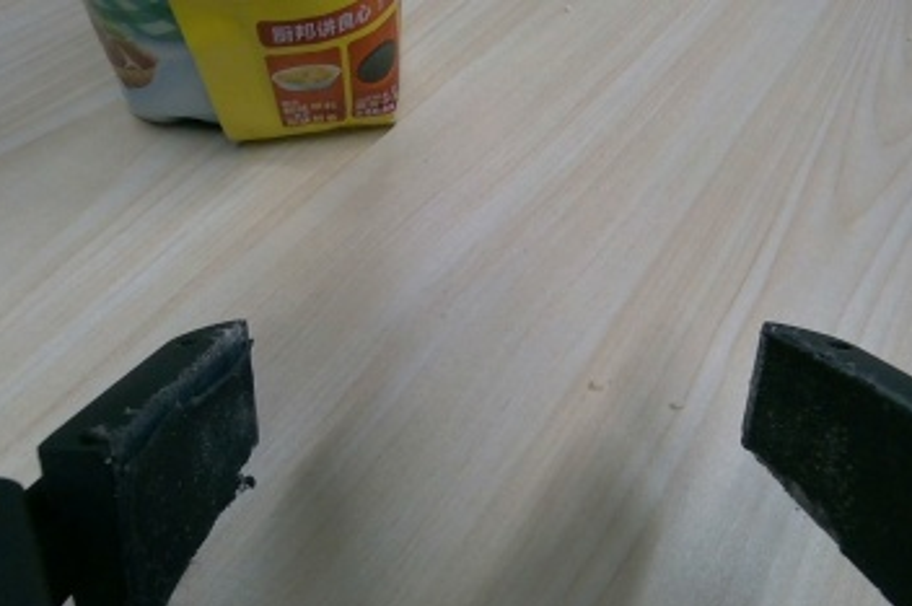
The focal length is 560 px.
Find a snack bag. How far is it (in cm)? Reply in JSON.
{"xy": [296, 58], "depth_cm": 12.5}
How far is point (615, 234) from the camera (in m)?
0.150
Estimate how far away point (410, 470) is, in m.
0.117
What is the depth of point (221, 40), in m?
0.115
